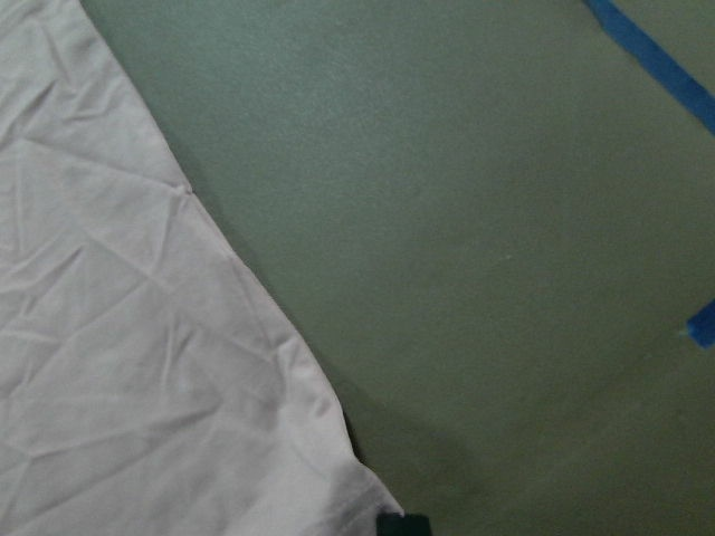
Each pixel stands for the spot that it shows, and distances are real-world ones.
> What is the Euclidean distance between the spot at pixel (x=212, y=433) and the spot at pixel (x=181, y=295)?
The direct distance between the spot at pixel (x=212, y=433) and the spot at pixel (x=181, y=295) works out to 5.0 cm.
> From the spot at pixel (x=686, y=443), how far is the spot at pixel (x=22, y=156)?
The estimated distance from the spot at pixel (x=22, y=156) to the spot at pixel (x=686, y=443) is 26.3 cm.
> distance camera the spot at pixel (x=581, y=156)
The distance from the camera to the spot at pixel (x=581, y=156) is 18.3 cm.
